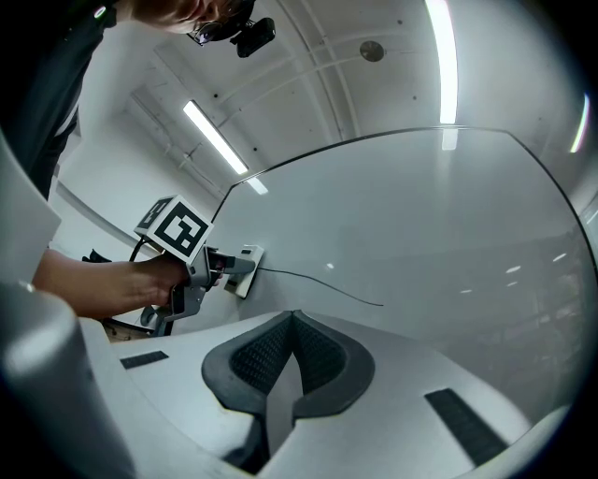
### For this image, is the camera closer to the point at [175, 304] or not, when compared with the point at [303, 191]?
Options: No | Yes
Yes

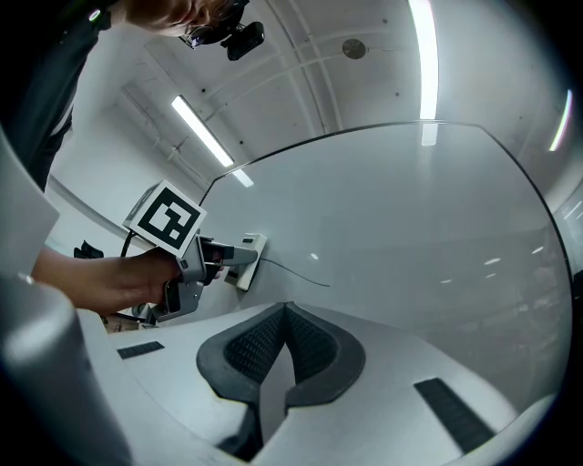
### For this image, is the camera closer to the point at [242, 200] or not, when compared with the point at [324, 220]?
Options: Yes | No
No

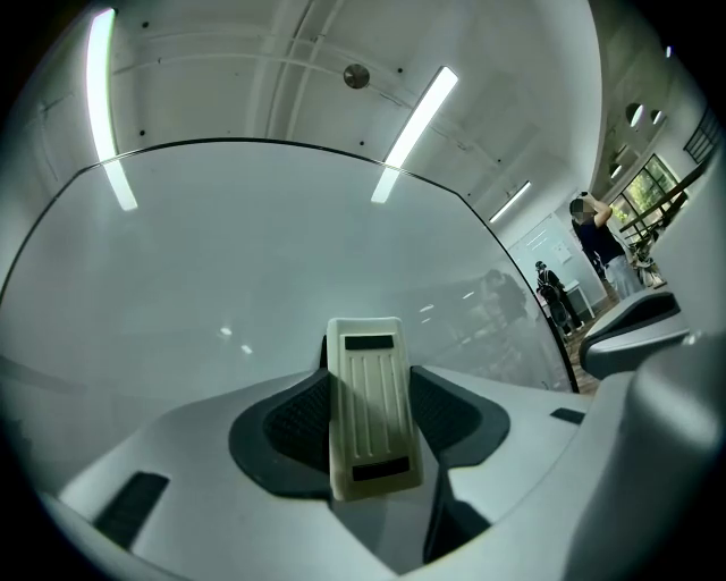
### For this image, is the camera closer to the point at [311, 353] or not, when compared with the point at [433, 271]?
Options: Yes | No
Yes

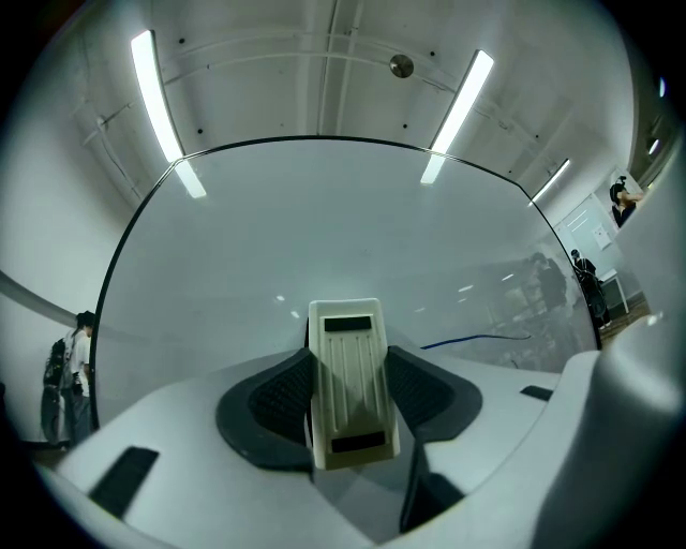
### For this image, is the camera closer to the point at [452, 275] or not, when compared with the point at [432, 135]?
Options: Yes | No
Yes

